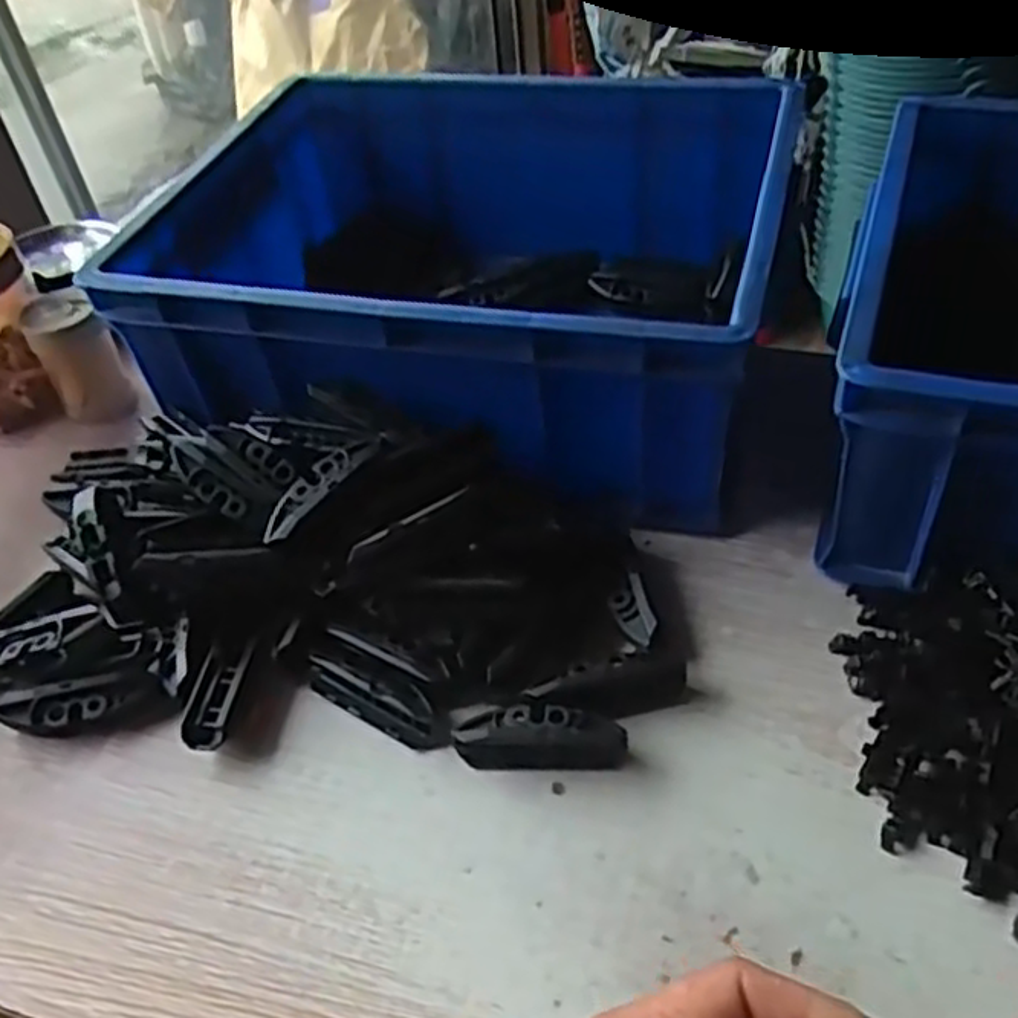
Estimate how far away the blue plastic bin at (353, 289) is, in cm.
56.0
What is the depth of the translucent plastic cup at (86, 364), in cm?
59.4
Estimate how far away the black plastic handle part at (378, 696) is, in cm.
42.7
